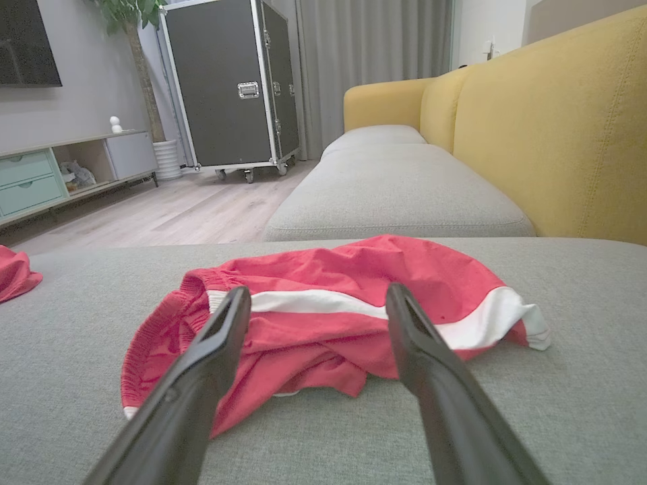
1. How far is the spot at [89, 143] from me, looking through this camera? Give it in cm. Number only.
250
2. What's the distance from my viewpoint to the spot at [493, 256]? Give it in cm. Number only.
40
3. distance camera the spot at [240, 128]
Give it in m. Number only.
2.71
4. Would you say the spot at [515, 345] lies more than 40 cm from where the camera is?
No.
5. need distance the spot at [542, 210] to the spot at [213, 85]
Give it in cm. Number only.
258
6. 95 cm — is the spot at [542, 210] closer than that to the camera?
Yes.
